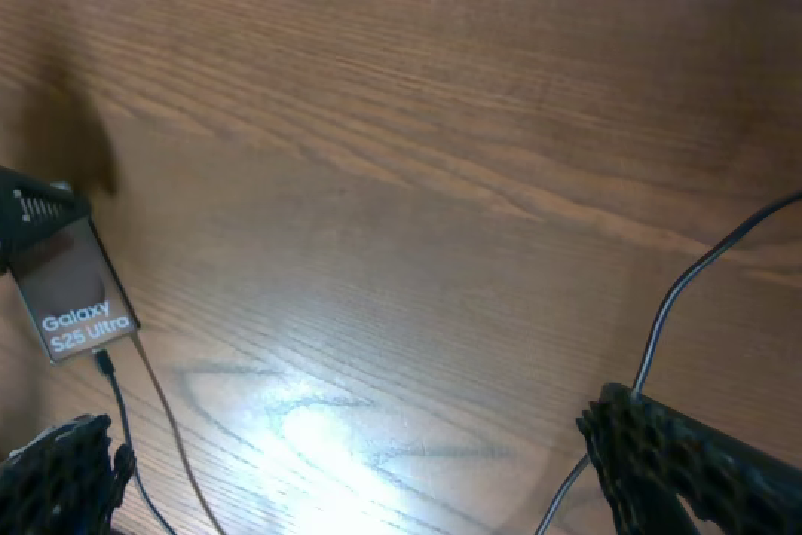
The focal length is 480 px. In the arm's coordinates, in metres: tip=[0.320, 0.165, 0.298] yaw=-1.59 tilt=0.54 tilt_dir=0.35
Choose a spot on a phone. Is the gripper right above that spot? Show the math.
Phone: pixel (79, 309)
Spot straight below the gripper: (412, 333)
Error right in the picture ≈ -0.293 m
Error up in the picture ≈ 0.017 m
Picture right, in the arm's axes = (cos(yaw), sin(yaw)) = (cos(-1.59), sin(-1.59)) = (-0.019, -1.000)
Picture up, in the arm's axes = (-sin(yaw), cos(yaw)) = (1.000, -0.019)
Move = error right × picture right + error up × picture up = -0.293 × (-0.019, -1.000) + 0.017 × (1.000, -0.019) = (0.023, 0.293) m
New position = tip + move = (0.320, 0.165) + (0.023, 0.293) = (0.343, 0.458) m
Length of the move = √(0.023² + 0.293²) = 0.294 m
Lined up (within 0.02 m)? 0.294 ≥ 0.02, so no
